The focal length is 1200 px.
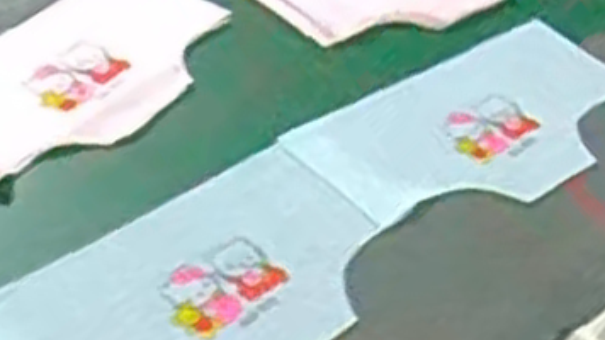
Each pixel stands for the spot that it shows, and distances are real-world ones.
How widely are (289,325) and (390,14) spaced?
37.7cm

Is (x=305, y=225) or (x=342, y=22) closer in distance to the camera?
(x=305, y=225)

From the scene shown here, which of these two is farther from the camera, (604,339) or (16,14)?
(16,14)

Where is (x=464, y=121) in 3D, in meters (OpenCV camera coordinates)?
(0.123, -0.037, 0.910)

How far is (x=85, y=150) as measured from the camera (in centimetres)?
84.8

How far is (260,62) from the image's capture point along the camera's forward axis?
95.9cm

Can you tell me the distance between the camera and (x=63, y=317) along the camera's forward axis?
0.733 metres

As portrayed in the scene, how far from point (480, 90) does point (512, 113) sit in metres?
0.030

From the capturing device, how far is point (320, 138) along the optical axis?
0.853 meters

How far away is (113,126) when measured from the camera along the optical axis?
2.842ft

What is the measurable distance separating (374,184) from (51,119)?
0.233 meters

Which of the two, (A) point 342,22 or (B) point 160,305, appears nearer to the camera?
(B) point 160,305

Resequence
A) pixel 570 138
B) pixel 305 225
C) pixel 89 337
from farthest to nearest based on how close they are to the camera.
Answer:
pixel 570 138
pixel 305 225
pixel 89 337

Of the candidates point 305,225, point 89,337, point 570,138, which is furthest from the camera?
point 570,138

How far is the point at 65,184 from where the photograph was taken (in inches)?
32.45

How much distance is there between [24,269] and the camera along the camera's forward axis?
2.558 feet

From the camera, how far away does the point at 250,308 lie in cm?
75.3

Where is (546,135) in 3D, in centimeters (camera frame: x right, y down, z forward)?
(18.5, -2.6, 90.7)

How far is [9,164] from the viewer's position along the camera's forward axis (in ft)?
2.684

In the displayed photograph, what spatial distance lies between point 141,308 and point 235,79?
0.832 feet

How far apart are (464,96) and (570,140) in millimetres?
87

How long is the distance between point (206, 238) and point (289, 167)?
8.4cm

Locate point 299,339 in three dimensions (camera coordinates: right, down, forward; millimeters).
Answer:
(-1, 103, 740)
